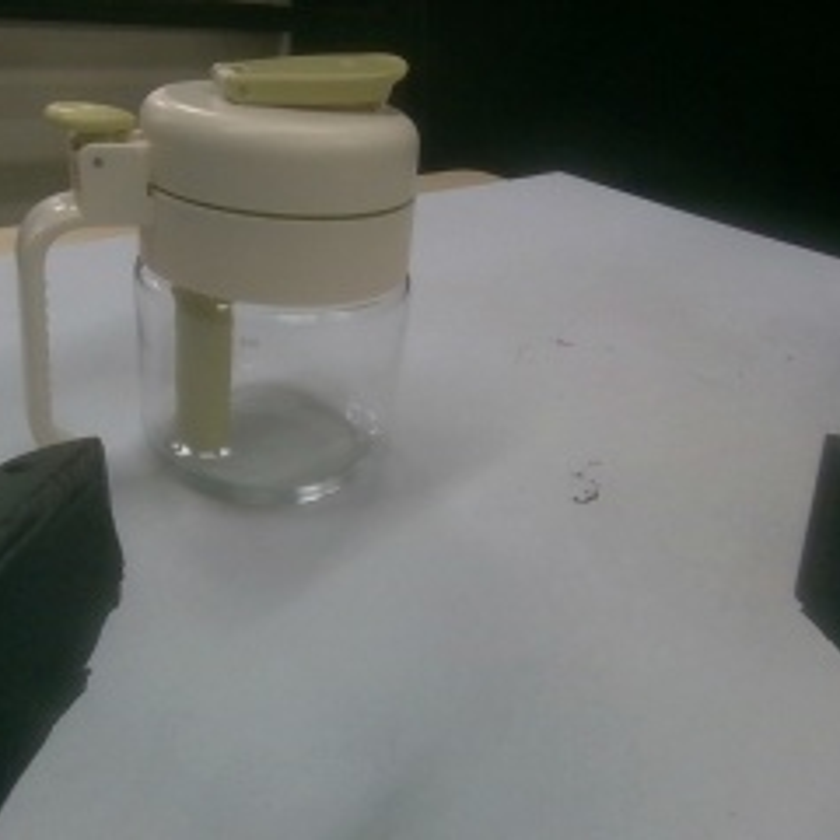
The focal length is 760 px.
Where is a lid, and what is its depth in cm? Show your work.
Location: (281, 138)
Opposite edges: (145, 136), (414, 136)
Size in pixels = 414 − 145 = 269 px
Actual size ≈ 7.0 cm
Distance from the camera = focal length × actual size ÷ size in pixels = 760 × 7.0 ÷ 269 = 19.8 cm
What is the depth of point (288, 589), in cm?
21.4
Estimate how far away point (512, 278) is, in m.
0.446
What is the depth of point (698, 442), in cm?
31.2
